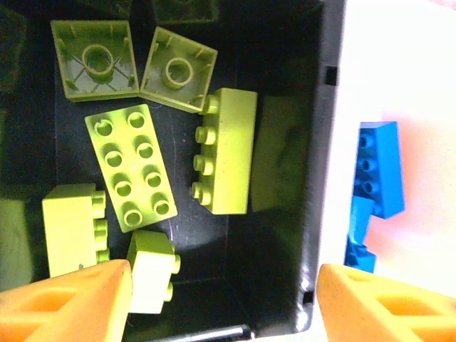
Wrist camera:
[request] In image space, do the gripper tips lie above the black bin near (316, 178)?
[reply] No.
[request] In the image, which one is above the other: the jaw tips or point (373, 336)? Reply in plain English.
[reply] The jaw tips appear above point (373, 336) in the image.
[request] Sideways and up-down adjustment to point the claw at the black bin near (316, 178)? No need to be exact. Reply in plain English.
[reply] About 35 millimetres to the right and 22 millimetres up.
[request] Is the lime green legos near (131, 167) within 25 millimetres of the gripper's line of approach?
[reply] no
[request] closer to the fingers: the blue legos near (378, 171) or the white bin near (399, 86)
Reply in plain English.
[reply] The closer one is the blue legos.
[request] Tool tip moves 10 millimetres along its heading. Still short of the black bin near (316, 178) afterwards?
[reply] yes
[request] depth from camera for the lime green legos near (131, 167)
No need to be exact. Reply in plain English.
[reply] 144 millimetres.
